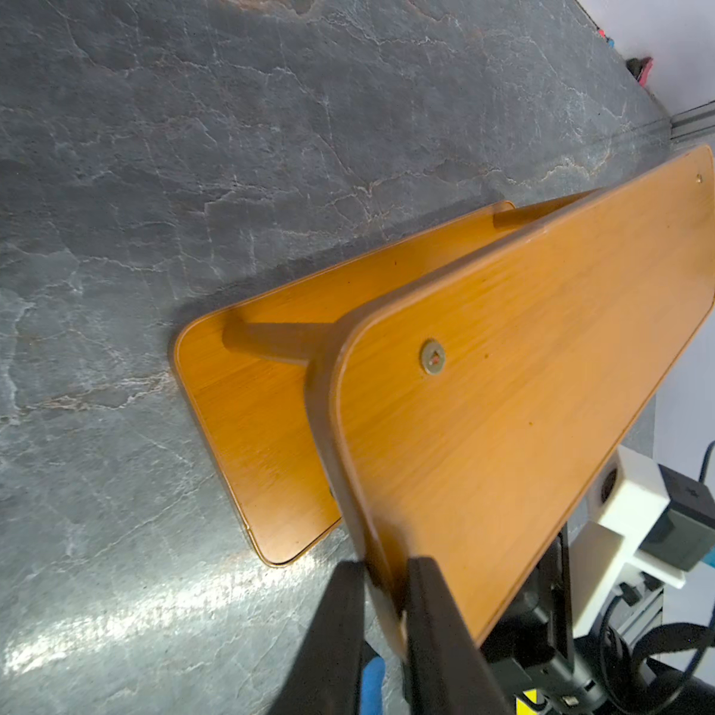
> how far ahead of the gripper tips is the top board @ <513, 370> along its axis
Roughly 4.0 cm.
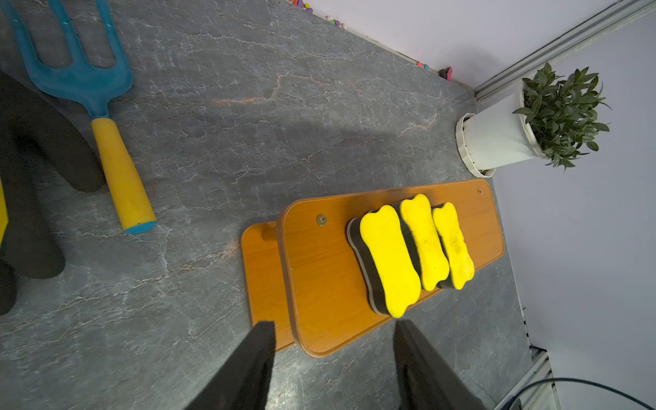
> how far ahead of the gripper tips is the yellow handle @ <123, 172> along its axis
Roughly 13.3 cm.
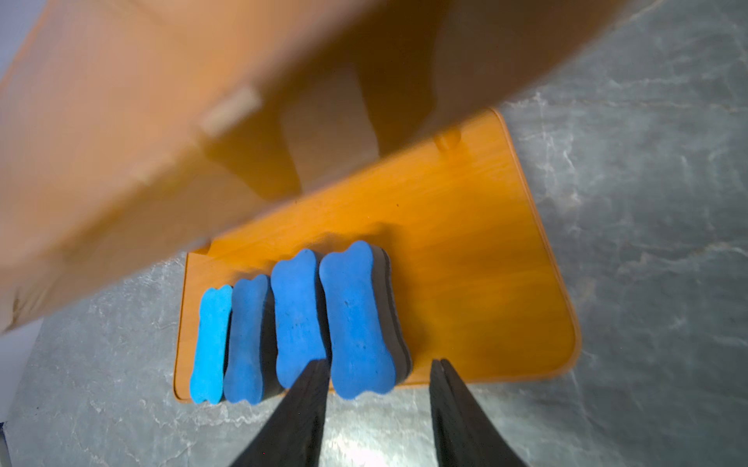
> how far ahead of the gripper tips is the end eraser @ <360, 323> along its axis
Roughly 2.9 cm.
